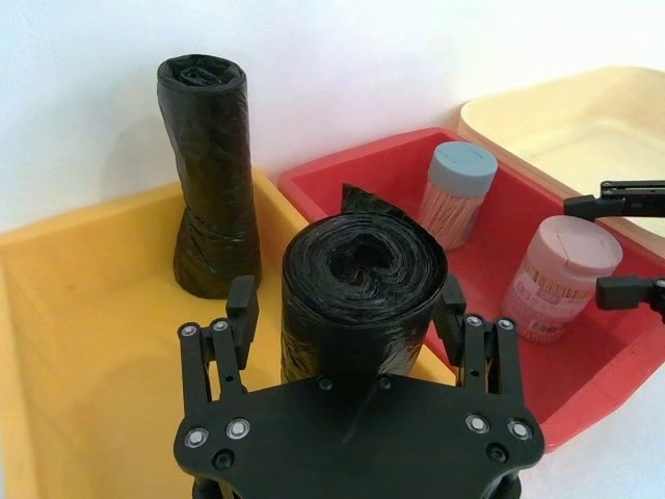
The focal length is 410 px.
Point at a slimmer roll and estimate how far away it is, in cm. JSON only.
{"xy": [208, 177], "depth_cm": 23.6}
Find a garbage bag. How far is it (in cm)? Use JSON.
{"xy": [365, 260], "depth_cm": 13.8}
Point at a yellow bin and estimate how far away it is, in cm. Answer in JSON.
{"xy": [61, 343], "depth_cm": 26.2}
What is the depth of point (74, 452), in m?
0.220
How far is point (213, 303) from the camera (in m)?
0.303
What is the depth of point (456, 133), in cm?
42.9
